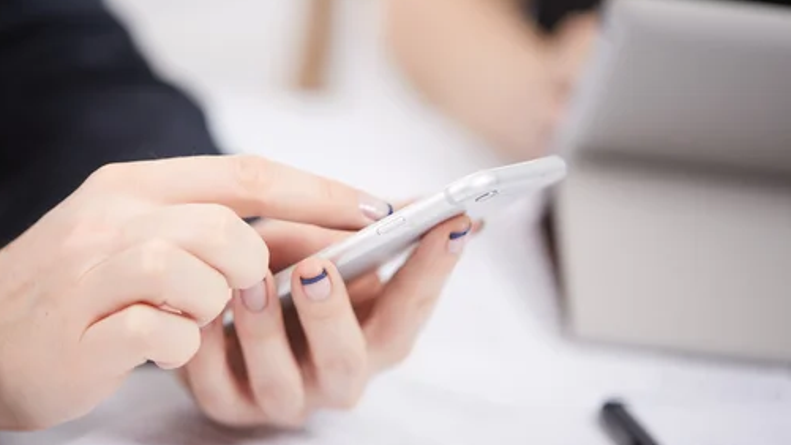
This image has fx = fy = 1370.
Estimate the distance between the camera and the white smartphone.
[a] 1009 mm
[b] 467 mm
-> b
